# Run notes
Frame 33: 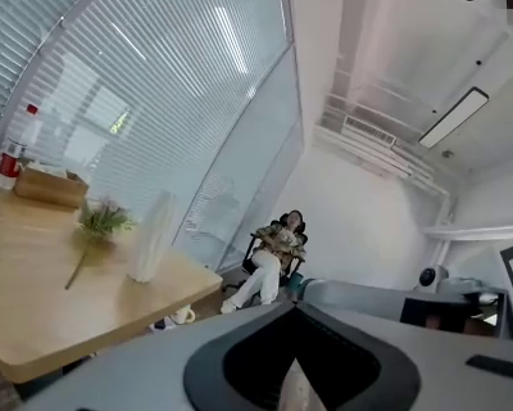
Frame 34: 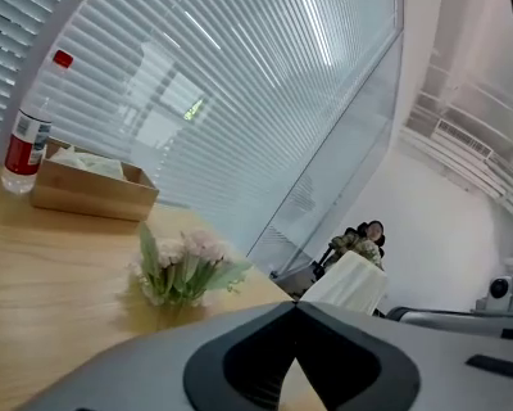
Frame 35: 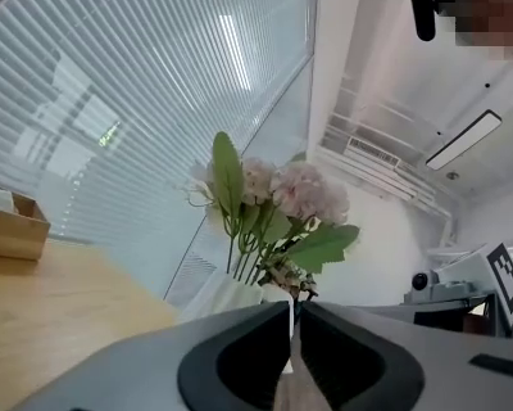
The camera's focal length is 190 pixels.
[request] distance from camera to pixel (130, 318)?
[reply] approximately 32 cm
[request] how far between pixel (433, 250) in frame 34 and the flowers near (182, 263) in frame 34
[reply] approximately 364 cm
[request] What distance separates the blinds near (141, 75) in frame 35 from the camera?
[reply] approximately 46 cm
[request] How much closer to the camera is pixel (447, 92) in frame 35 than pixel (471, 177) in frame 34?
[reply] 46 cm
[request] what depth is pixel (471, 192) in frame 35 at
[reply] approximately 226 cm
